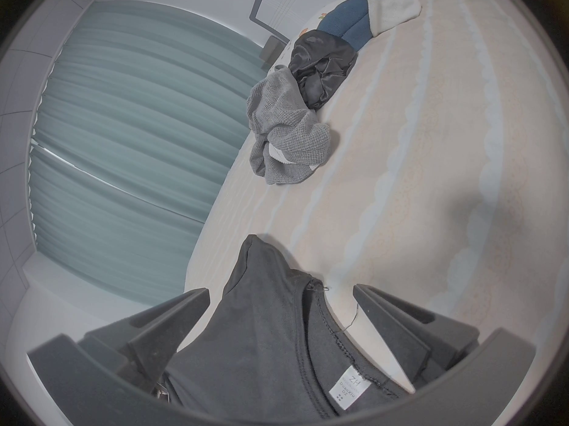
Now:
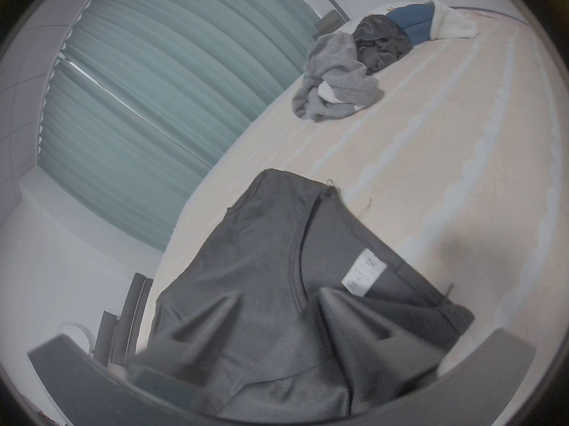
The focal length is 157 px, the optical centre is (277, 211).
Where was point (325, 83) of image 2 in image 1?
[272, 146]
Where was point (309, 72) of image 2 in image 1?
[255, 130]
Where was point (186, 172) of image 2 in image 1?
[180, 232]
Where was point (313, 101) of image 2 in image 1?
[267, 164]
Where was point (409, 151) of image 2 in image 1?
[379, 246]
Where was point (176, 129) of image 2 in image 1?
[159, 195]
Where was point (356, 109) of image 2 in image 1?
[313, 169]
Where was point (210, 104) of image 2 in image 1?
[185, 162]
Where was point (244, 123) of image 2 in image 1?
[223, 173]
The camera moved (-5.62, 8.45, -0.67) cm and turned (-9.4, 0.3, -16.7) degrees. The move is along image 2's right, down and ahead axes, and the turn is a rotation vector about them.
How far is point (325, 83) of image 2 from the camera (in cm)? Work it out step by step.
Match in image 1: (272, 146)
Lens distortion: too large to triangulate
Depth by eye ≈ 22.7 cm
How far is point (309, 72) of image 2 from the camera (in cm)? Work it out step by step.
Match in image 1: (255, 130)
Lens distortion: too large to triangulate
Depth by eye ≈ 25.5 cm
